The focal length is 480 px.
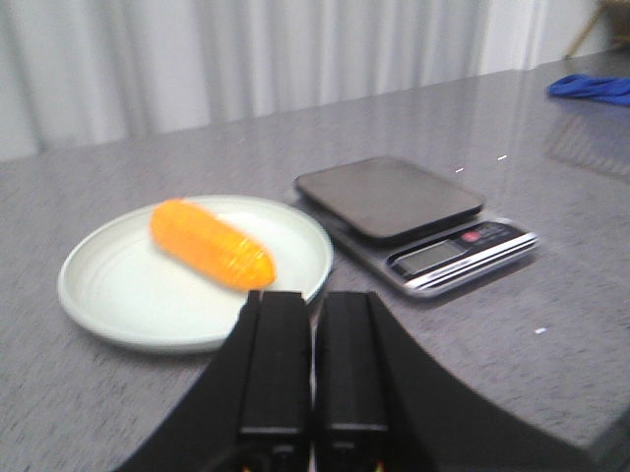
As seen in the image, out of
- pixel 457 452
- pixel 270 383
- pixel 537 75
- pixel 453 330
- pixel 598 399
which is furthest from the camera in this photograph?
pixel 537 75

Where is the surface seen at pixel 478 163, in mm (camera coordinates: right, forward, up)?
(201, 598, 62)

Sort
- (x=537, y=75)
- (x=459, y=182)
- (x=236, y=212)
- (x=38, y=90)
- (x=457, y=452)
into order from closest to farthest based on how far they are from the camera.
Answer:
(x=457, y=452)
(x=236, y=212)
(x=459, y=182)
(x=38, y=90)
(x=537, y=75)

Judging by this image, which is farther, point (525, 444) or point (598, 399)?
point (598, 399)

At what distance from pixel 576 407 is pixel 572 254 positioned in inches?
6.57

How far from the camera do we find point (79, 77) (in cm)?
62.9

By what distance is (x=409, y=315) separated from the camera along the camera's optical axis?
34.0 cm

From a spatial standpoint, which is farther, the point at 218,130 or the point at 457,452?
the point at 218,130

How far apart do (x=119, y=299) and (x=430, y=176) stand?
311 mm

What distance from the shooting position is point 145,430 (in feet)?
0.867

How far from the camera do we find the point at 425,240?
16.03 inches

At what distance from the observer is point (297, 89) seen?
0.804 meters

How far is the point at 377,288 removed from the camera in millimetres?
370

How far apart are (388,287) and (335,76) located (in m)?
0.544

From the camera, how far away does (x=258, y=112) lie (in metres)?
0.785

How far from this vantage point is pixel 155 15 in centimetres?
64.5

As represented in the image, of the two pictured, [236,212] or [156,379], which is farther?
[236,212]

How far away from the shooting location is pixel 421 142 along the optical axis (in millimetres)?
672

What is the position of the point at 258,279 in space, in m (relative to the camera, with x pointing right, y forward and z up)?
(-0.041, 0.345, -0.047)

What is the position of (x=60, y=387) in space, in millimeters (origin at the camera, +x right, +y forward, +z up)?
(-152, 290, -104)

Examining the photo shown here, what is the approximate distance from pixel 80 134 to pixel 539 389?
0.629m

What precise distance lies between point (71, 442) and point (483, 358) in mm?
242

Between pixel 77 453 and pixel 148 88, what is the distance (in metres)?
0.530
